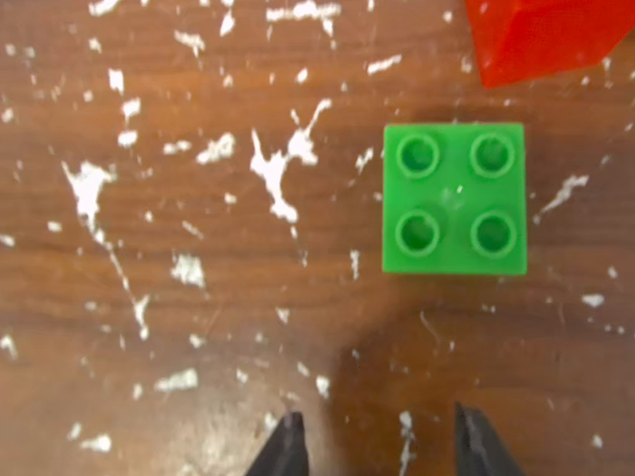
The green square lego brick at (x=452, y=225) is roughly 3.0cm across.
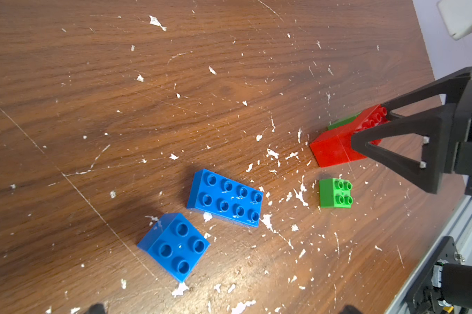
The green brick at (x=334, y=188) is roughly 3.5cm across.
